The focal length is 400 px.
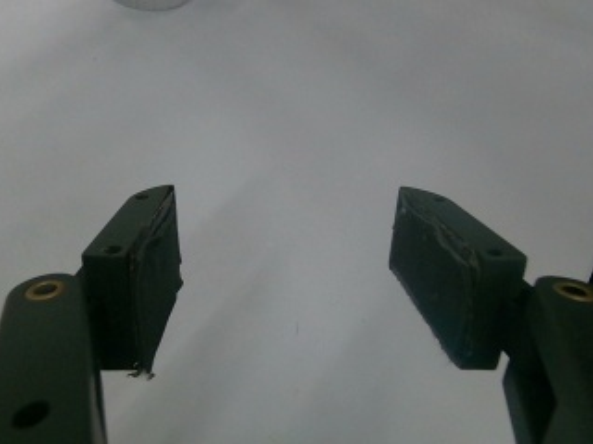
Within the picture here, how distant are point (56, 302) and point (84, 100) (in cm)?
16.1

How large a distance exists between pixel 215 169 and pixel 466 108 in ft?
0.556

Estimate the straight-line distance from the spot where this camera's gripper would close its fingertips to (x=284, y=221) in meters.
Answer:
0.088

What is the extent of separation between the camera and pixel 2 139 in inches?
6.87

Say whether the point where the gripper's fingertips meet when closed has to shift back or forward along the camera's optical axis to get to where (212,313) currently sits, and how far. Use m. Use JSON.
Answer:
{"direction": "forward", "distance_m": 0.059}

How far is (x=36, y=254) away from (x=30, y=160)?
0.156 feet

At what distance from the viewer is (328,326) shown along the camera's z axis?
178mm

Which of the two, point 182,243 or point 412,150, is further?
point 412,150

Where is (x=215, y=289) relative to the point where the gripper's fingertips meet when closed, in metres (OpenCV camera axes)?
(-0.030, 0.034, 0.064)

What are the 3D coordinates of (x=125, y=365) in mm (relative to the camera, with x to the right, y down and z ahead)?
(-35, 29, 78)

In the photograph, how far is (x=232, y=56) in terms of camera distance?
235 millimetres

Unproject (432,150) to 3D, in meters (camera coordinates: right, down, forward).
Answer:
(0.079, -0.042, 0.242)

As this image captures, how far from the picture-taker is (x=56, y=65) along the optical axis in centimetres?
20.0

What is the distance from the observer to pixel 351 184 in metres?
0.216

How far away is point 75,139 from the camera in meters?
0.184

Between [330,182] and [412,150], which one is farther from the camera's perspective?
[412,150]

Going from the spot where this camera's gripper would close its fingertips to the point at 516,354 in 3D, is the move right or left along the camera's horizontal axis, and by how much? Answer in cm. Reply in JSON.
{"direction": "right", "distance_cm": 4.4}

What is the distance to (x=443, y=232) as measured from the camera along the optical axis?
9.0 cm

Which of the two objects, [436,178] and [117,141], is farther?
[436,178]

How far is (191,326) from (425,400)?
104 mm

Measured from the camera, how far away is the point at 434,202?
0.331ft

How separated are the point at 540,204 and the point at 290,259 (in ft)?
0.517

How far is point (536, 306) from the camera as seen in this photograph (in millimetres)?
74

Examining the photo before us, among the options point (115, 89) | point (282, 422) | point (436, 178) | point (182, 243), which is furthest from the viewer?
point (436, 178)

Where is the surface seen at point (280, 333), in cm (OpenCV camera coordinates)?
(-0.7, 4.8, 17.1)

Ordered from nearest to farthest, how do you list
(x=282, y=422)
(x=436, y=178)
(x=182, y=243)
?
(x=282, y=422) < (x=182, y=243) < (x=436, y=178)
